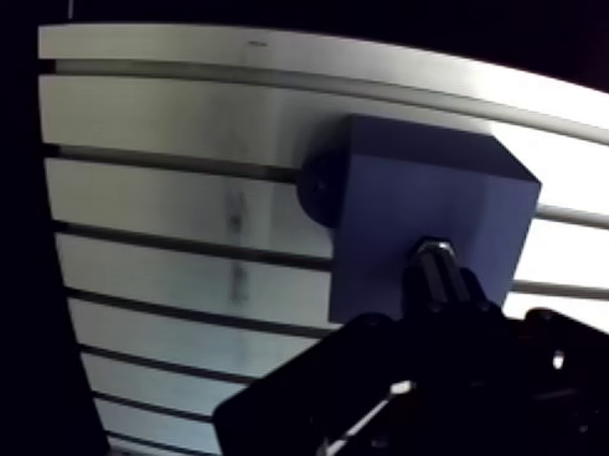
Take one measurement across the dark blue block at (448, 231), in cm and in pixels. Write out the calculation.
Real span ≈ 7.3 cm
Edges: (341, 218), (523, 241)
Span in pixels = sqrt((523 - 341)^2 + (241 - 218)^2) = 183 px
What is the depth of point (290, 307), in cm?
28.2
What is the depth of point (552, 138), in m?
0.23
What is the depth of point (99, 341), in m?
0.30
